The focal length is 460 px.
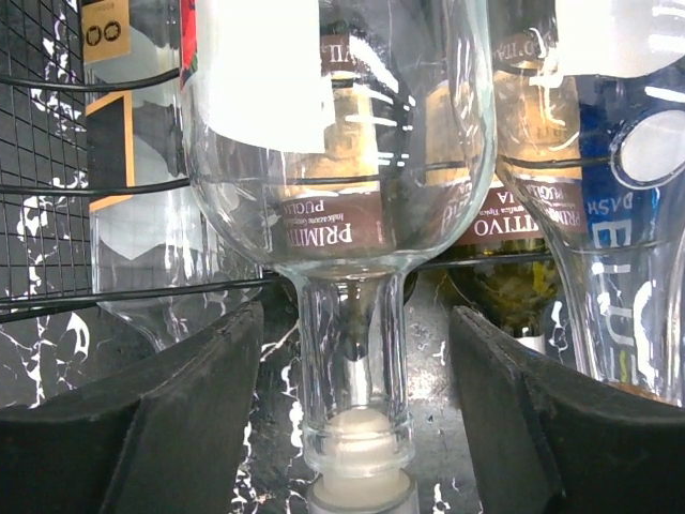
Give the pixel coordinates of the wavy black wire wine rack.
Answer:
(12,193)

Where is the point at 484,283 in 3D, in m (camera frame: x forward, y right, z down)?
(0.242, 0.075, 0.014)

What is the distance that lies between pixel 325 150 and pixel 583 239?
9.2 cm

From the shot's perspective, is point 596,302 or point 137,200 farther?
point 137,200

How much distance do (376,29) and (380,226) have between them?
0.175 feet

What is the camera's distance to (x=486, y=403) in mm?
107

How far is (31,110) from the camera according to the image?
284mm

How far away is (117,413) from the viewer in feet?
0.218

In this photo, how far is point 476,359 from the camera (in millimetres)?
115

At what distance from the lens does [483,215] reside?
0.228 meters

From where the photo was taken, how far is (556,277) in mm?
243

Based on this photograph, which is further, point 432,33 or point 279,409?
point 279,409

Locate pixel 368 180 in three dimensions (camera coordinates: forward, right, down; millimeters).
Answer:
(128, 7, -21)

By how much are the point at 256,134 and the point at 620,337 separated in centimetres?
13.0

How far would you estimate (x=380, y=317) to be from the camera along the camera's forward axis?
138 millimetres

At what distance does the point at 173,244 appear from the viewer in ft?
0.703

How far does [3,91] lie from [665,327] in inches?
14.09
